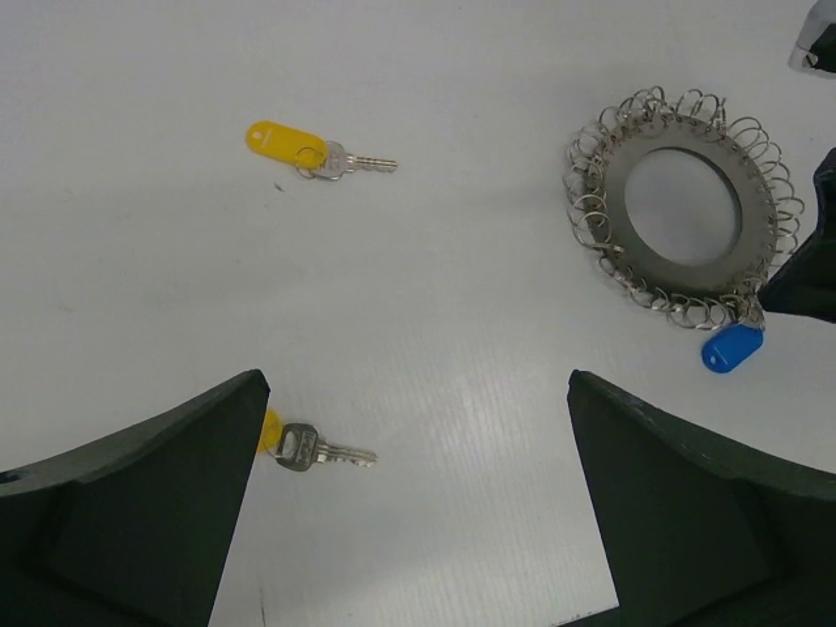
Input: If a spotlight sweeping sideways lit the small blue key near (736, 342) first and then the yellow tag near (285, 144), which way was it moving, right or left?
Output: Left
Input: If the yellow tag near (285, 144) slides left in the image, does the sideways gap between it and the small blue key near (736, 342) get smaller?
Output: No
